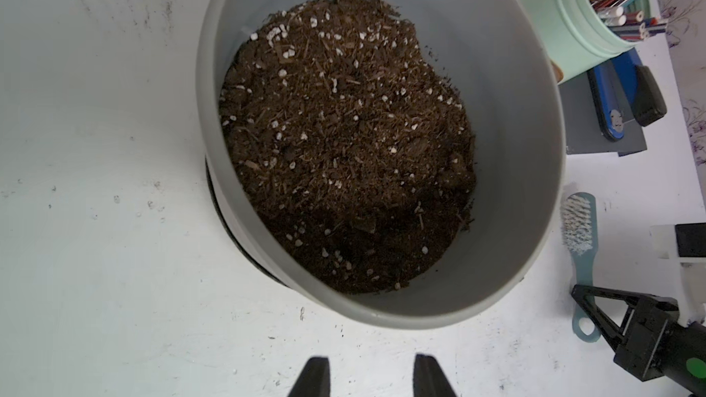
Q1. what move, relative to the hand itself, reaches the soil located at column 347, row 130
Answer in centimeters. No need to be exact.
A1. 2 centimeters left, 1 centimeter up and 15 centimeters forward to get there.

Q2. To get my fingers lined up with the teal brush located at column 579, row 209, which way and how far do I move sideways? Answer in centimeters. No need to be exact.
A2. About 26 centimeters right, I think.

Q3. How far must the jaws travel forward to reach the level of the teal brush located at column 579, row 209? Answer in centimeters. No need to be exact.
A3. 31 centimeters forward.

